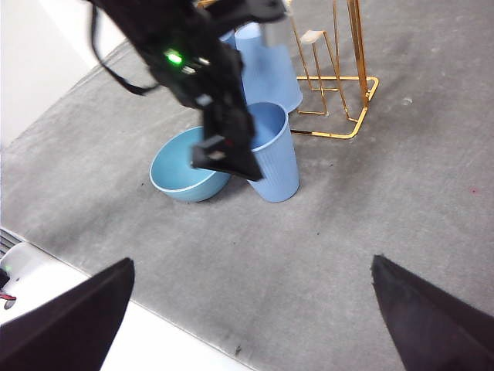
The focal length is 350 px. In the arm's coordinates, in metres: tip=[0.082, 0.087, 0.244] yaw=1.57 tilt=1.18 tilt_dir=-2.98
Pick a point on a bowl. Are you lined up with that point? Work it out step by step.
Bowl: at (181, 174)
Going straight down, the gripper lands: below the picture
Offset right in the picture ~ -0.188 m
Offset up in the picture ~ 0.307 m
Picture right, in the arm's axes = (cos(yaw), sin(yaw)) = (cos(1.57), sin(1.57)) = (0.001, 1.000)
Picture up, in the arm's axes = (-sin(yaw), cos(yaw)) = (-1.000, 0.001)
Move = offset right * picture right + offset up * picture up = -0.188 * (0.001, 1.000) + 0.307 * (-1.000, 0.001) = (-0.307, -0.188) m
Goal = tip + move = (0.082, 0.087) + (-0.307, -0.188) = (-0.225, -0.101) m
Distance to move = sqrt((-0.307)**2 + (-0.188)**2) = 0.360 m
Lined up (within 0.02 m)? 0.360 >= 0.02, so no
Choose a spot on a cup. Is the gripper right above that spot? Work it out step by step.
Cup: at (278, 165)
Going straight down, the gripper lands: below the picture
Offset right in the picture ~ -0.030 m
Offset up in the picture ~ 0.222 m
Picture right, in the arm's axes = (cos(yaw), sin(yaw)) = (cos(1.57), sin(1.57)) = (0.001, 1.000)
Picture up, in the arm's axes = (-sin(yaw), cos(yaw)) = (-1.000, 0.001)
Move = offset right * picture right + offset up * picture up = -0.030 * (0.001, 1.000) + 0.222 * (-1.000, 0.001) = (-0.222, -0.030) m
Goal = tip + move = (0.082, 0.087) + (-0.222, -0.030) = (-0.140, 0.057) m
Distance to move = sqrt((-0.222)**2 + (-0.030)**2) = 0.224 m
Lined up (within 0.02 m)? 0.224 >= 0.02, so no
